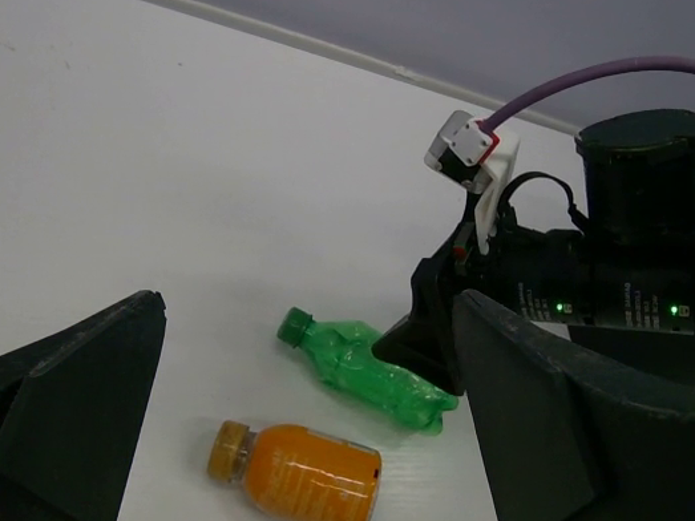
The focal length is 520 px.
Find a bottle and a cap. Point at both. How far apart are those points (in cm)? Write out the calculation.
Bottle: pixel (308, 477), depth: about 34.5 cm
Cap: pixel (229, 441), depth: about 36.2 cm
Difference in the image plane: about 5.9 cm
Depth difference = 36.2 - 34.5 = 1.7 cm
Straight-line distance = sqrt(difference in the image plane^2 + depth difference^2) = sqrt(5.9^2 + 1.7^2) = 6.1 cm
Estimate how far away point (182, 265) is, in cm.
45.6
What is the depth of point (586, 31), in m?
0.730
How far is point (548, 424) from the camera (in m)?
0.089
